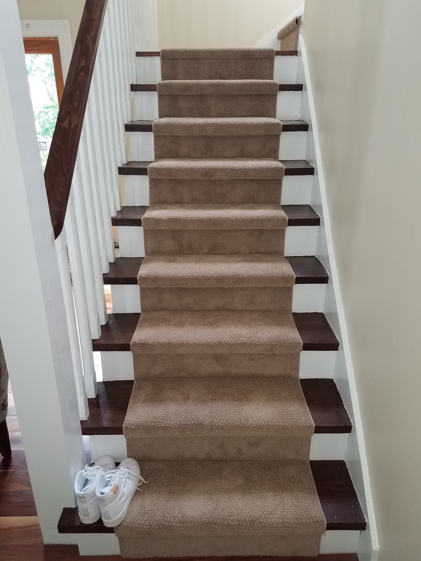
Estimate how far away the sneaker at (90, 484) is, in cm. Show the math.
Edges: (103, 456), (83, 523)
Real span across the view ≈ 25.7 cm
Apparent span = √((103 - 83)² + (523 - 456)²) = 70 px
Focal length ≈ 420 px
Distance = focal length × real span / apparent span = 420 × 25.7 / 70 = 154.2 cm
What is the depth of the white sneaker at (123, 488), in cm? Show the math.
Edges: (136, 460), (102, 520)
Real span across the view ≈ 24.7 cm
Apparent span = √((136 - 102)² + (520 - 460)²) = 69 px
Distance = focal length × real span / apparent span = 420 × 24.7 / 69 = 150.3 cm
